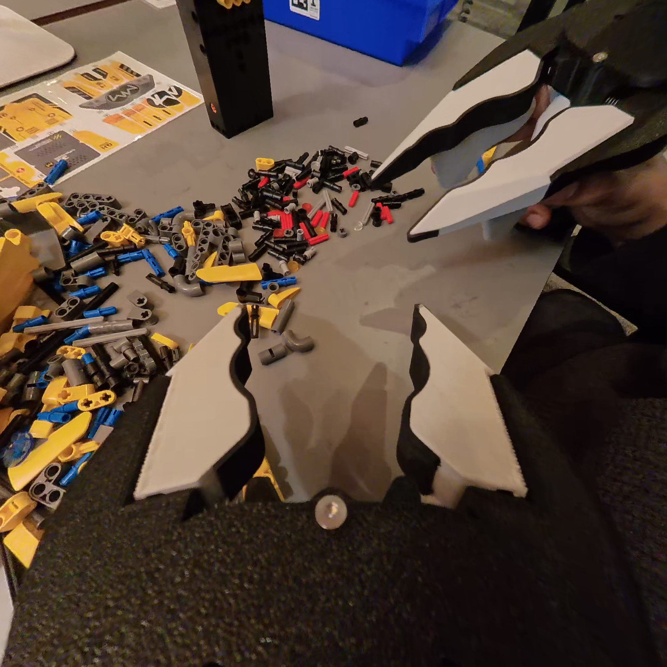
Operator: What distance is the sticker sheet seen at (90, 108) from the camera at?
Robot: 25.8 centimeters.
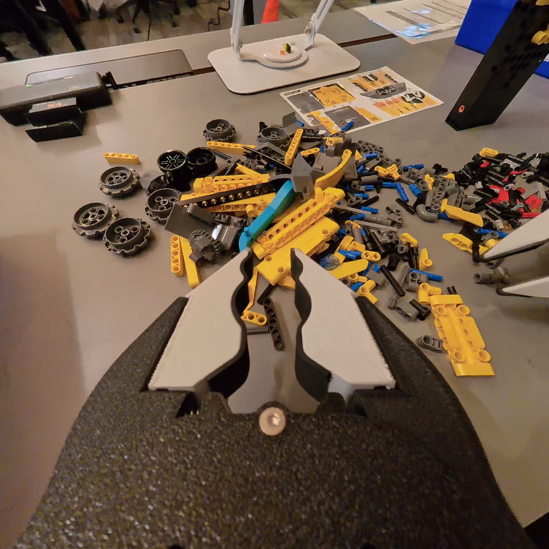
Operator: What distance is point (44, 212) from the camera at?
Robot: 23.2 centimeters.
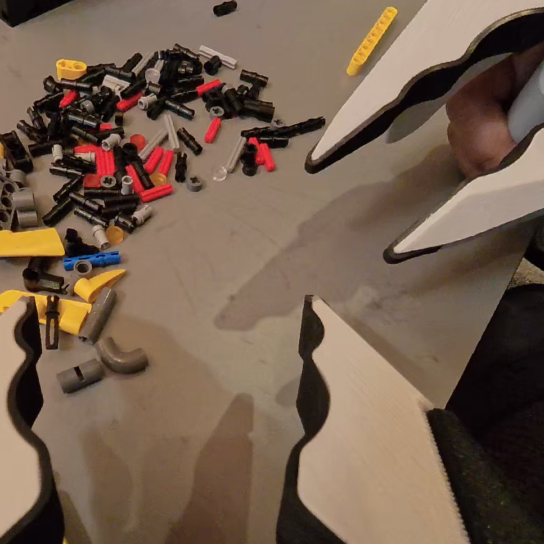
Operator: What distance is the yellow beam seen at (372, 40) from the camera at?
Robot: 32.2 centimeters.
